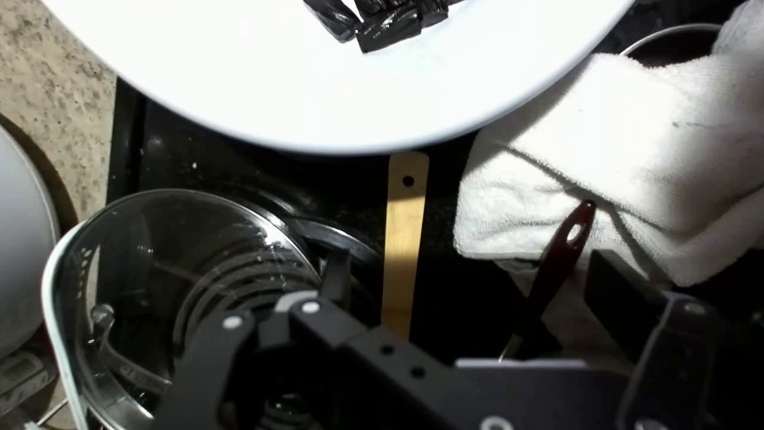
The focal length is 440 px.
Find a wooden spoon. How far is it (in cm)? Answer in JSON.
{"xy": [404, 239], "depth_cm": 31.8}
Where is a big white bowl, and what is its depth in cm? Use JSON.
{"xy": [335, 107], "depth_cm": 18.4}
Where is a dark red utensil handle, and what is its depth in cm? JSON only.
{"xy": [555, 269], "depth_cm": 27.4}
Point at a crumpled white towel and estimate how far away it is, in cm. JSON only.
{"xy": [597, 137], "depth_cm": 22.5}
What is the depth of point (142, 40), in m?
0.181
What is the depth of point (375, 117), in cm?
17.1
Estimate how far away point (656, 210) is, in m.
0.223
